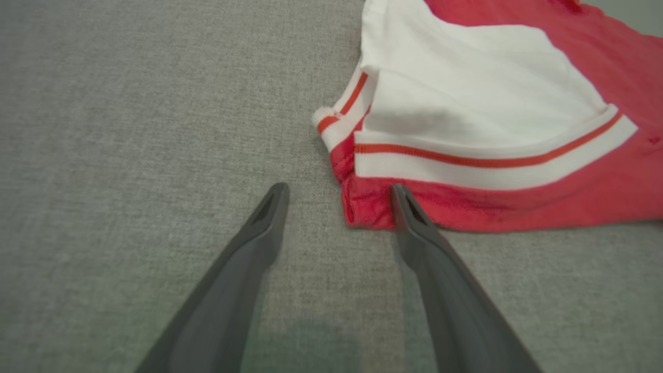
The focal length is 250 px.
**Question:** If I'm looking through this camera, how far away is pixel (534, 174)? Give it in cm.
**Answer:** Approximately 9.8 cm.

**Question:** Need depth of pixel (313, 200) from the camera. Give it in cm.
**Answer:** Pixel (313, 200) sits about 9.6 cm away.

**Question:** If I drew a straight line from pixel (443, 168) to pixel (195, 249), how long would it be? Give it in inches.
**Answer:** My estimate is 3.7 in.

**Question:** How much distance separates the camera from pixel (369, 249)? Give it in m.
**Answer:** Its depth is about 0.091 m.

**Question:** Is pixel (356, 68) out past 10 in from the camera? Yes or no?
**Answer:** No

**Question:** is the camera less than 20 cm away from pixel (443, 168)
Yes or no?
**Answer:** Yes

